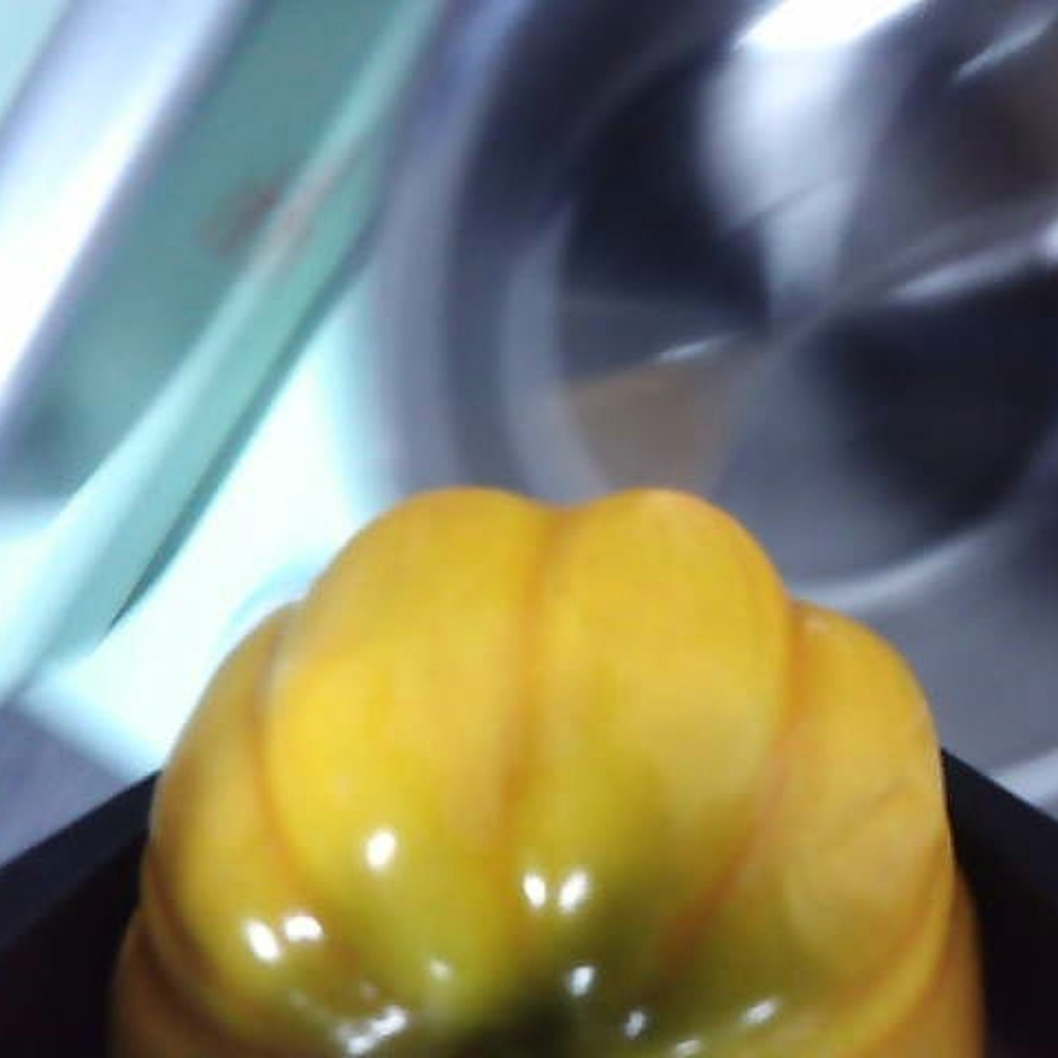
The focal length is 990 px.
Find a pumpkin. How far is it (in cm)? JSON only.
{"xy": [558, 772], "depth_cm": 7.5}
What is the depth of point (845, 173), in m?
0.204
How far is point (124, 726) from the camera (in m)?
0.237
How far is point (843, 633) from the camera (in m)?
0.096
